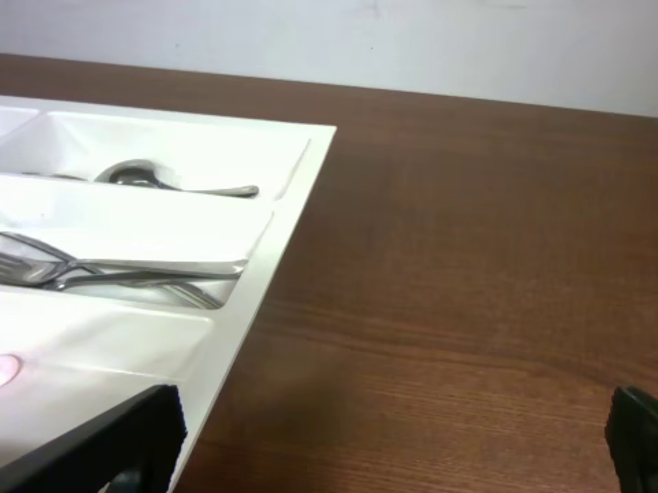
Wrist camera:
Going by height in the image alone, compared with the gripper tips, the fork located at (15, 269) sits higher.
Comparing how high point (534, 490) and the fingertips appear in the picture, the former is lower.
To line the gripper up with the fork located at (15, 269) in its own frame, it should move 265 millimetres to the left and 73 millimetres down.
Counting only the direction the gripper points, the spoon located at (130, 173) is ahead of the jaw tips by 309 millimetres.
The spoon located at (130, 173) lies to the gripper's left.
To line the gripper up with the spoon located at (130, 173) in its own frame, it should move 233 millimetres to the left and 34 millimetres down.
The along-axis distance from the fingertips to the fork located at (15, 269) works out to 201 millimetres.
